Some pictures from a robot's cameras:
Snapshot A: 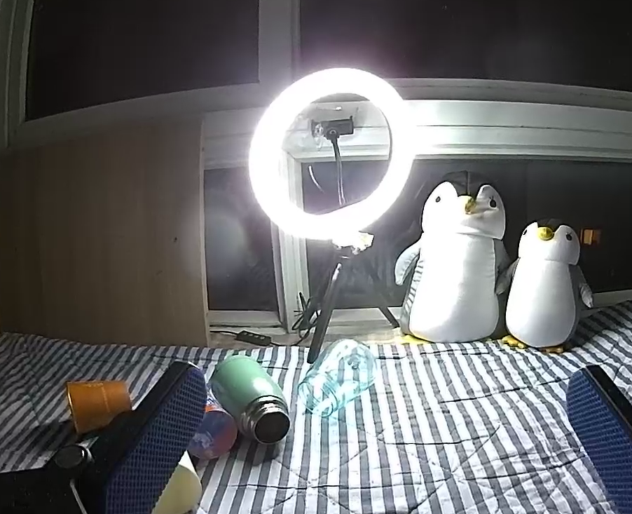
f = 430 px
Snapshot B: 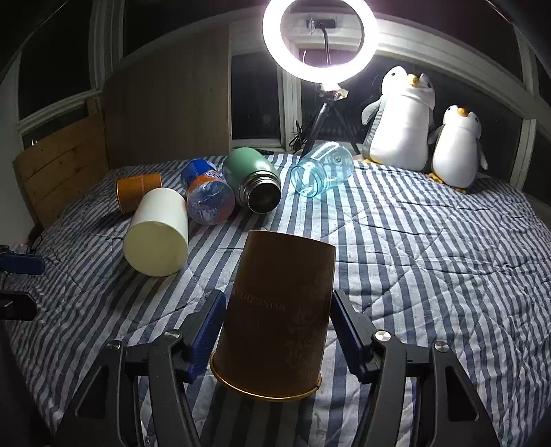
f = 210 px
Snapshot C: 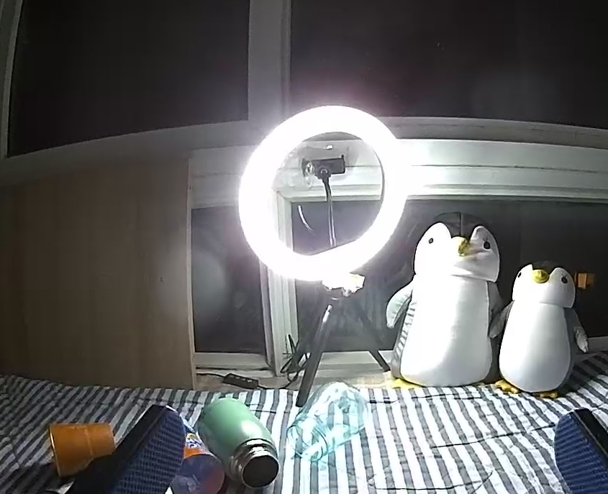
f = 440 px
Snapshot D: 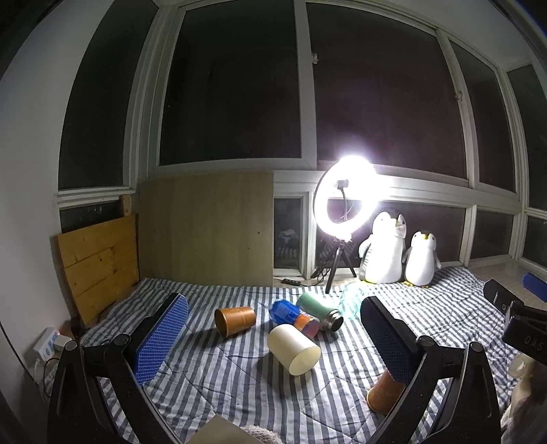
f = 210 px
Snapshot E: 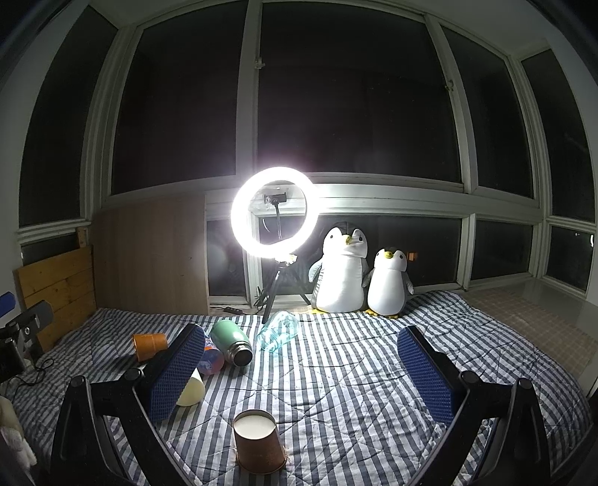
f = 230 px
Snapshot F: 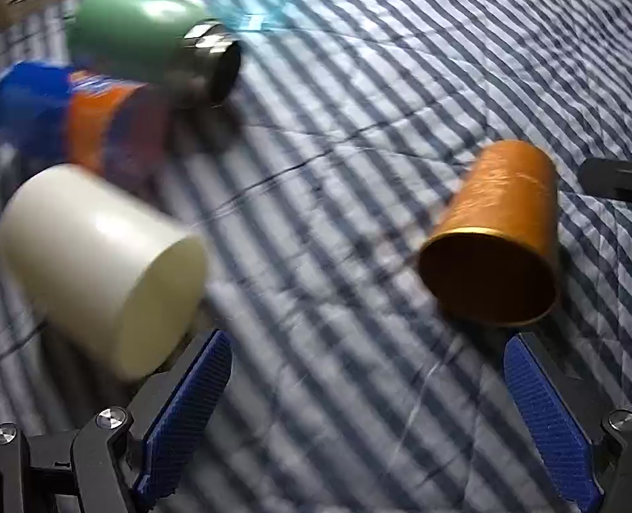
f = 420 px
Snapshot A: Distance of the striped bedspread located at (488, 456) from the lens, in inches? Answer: The depth is 16.7 inches.
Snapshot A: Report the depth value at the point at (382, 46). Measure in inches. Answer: It's 29.7 inches away.
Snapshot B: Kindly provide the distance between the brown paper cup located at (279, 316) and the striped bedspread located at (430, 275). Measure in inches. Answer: Around 8.1 inches, point to point.
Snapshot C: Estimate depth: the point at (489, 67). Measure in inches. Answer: That's 30.4 inches.
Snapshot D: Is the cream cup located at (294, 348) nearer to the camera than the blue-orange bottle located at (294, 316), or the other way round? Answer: The cream cup, I think.
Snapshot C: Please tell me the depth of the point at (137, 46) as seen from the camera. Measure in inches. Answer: It's about 31.9 inches away.
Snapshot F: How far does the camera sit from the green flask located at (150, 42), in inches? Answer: Looks like 8.8 inches.
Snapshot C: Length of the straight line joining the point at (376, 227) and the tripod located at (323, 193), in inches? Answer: Approximately 4.4 inches.
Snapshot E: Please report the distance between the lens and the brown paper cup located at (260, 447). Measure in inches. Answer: 8.3 inches from the camera.
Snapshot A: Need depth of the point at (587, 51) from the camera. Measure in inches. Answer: Looks like 27.6 inches.
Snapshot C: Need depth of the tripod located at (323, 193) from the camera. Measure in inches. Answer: The camera is 29.8 inches from the tripod located at (323, 193).
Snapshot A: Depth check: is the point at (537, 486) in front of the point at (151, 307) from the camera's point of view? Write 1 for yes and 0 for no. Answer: 1
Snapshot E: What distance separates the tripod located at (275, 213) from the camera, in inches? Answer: 29.3 inches or so.
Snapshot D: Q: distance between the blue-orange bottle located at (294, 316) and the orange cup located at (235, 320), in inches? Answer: I'd say 5.5 inches.
